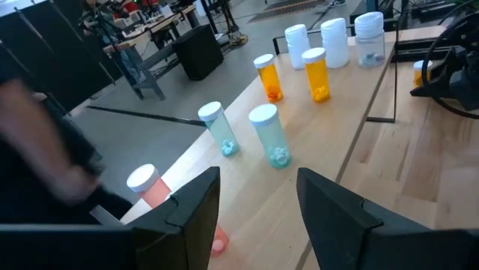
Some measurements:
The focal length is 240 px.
the small orange bottle located at (263,62) L/R of the gripper	Right.
hand move to the pink bottle located at (145,183)	8.9 centimetres to the left; 4.8 centimetres down; 7.6 centimetres forward.
axial distance tip to the orange medicine bottle located at (313,56)	18.5 centimetres.
sensor-to-small orange bottle located at (263,62) distance	30.5 centimetres.
the orange medicine bottle located at (313,56) lateral position vs fingertips	6.9 centimetres to the right.
